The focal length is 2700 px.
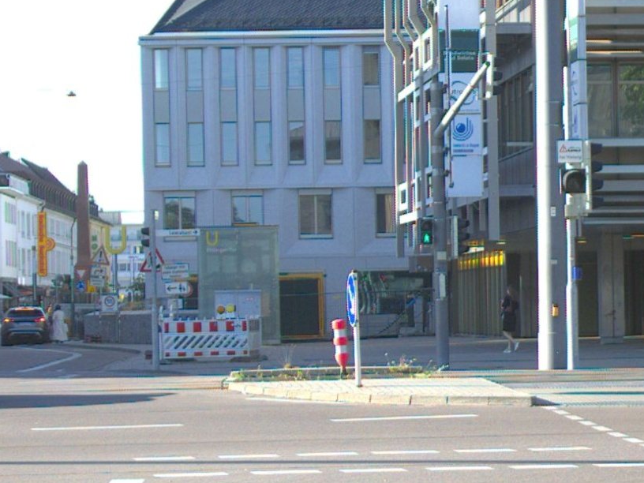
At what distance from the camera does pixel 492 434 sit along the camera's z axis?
24780 millimetres

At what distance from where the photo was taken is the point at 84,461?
22.3m

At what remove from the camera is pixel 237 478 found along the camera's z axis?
20.4 m

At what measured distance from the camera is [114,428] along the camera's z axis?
86.0 feet

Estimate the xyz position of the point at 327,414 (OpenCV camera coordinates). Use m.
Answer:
(0.05, 1.77, 27.80)

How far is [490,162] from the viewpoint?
6684cm

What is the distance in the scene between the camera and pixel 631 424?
1016 inches

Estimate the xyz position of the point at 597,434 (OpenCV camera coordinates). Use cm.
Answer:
(252, 175, 2467)

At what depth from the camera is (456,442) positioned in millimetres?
23969

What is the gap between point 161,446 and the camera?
24122 millimetres

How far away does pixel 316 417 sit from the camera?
27.1 meters
